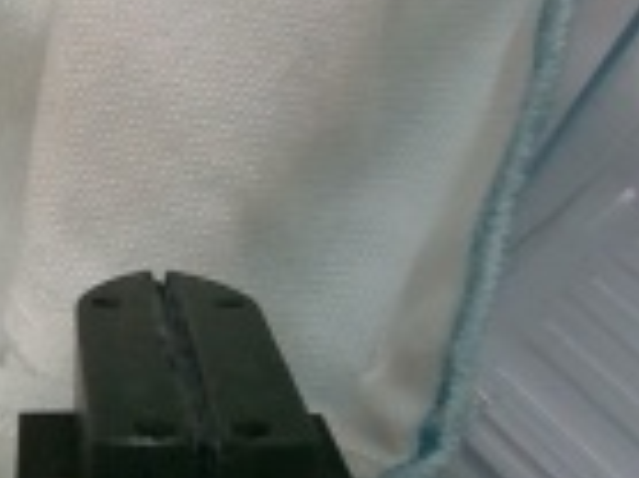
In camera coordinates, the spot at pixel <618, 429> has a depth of 14cm.
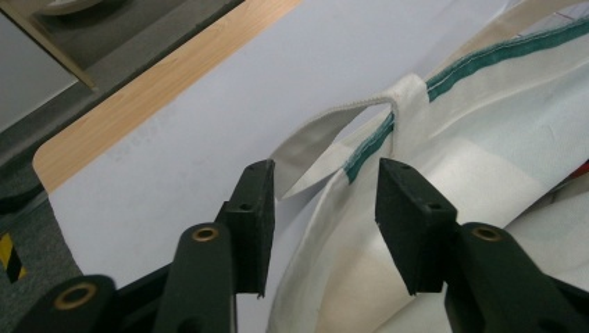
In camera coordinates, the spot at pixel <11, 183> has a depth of 109cm.
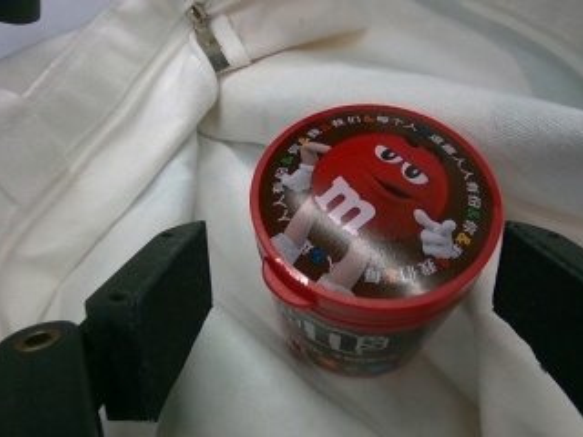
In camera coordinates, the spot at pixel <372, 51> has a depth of 20cm.
